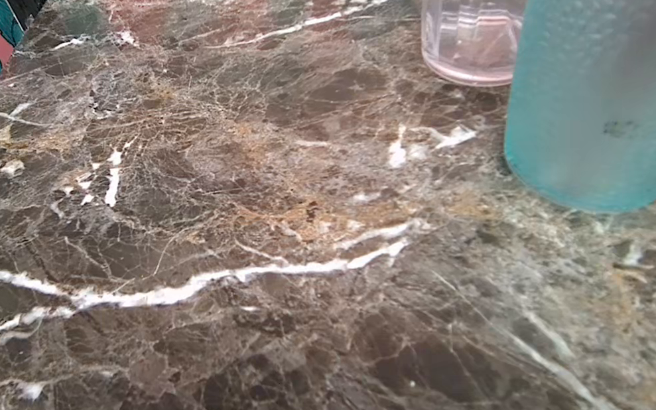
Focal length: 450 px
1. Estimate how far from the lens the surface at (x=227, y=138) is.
around 24.2 cm
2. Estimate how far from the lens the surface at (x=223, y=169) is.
around 22.9 cm
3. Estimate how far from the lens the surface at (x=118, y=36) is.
around 30.8 cm
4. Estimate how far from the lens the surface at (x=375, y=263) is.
around 19.8 cm
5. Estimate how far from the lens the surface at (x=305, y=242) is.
around 20.3 cm
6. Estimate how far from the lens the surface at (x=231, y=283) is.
around 19.0 cm
